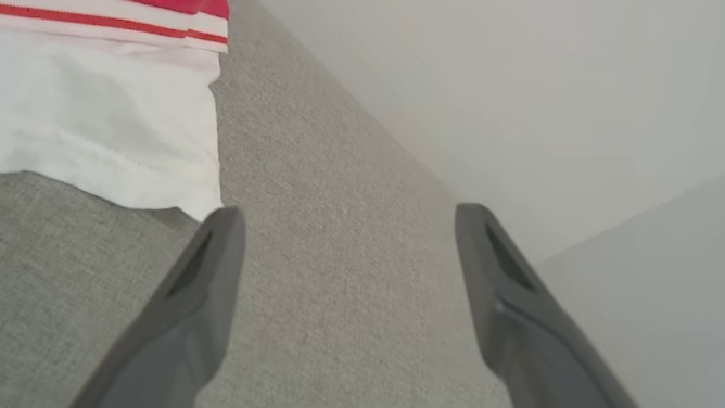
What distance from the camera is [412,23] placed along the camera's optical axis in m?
0.612

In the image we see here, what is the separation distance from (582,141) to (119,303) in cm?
66.7

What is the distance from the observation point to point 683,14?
596 millimetres

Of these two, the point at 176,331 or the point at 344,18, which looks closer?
the point at 176,331

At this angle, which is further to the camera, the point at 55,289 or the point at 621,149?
the point at 621,149

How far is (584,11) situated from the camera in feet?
1.960

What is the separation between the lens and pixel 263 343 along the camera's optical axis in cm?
22.8

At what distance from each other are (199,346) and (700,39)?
718mm

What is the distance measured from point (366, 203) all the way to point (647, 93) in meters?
0.500

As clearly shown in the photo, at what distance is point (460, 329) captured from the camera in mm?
366

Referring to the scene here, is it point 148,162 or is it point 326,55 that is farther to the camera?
point 326,55

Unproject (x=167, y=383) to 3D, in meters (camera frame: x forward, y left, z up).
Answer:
(0.073, 0.026, -0.024)

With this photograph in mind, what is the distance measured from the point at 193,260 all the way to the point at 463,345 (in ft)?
0.963

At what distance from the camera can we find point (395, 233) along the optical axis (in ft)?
1.188

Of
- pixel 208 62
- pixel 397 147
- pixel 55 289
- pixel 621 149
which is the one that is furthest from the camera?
pixel 621 149

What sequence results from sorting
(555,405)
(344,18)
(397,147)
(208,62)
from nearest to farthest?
(555,405) → (208,62) → (397,147) → (344,18)

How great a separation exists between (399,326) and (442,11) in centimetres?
41.9

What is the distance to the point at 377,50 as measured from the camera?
636 mm

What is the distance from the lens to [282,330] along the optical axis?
239mm

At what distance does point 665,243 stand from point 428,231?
660 mm

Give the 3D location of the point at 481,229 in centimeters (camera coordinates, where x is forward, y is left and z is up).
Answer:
(9.6, -2.1, -0.5)

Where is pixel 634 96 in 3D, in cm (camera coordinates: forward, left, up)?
(67.0, -34.8, 13.8)

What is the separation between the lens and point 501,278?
0.086 m
